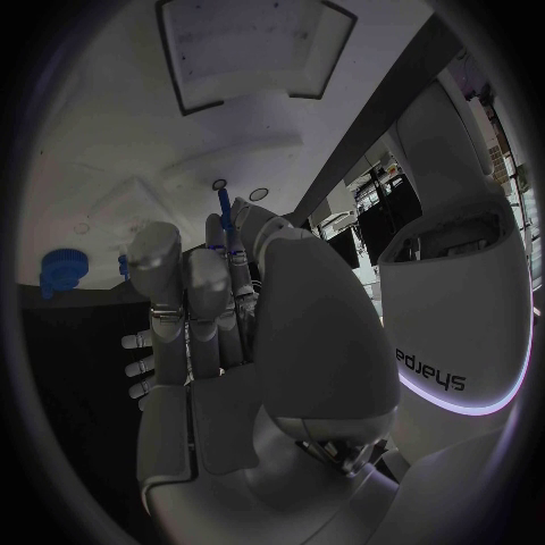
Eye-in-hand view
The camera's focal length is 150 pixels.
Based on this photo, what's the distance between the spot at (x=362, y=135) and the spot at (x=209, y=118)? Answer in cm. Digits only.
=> 15.3
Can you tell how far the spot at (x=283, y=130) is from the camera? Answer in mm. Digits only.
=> 93
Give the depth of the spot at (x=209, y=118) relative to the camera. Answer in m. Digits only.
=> 0.066
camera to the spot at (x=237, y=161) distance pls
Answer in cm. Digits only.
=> 10.2
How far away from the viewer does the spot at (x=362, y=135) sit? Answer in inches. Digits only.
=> 4.7
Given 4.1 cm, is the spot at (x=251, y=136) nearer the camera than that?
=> no
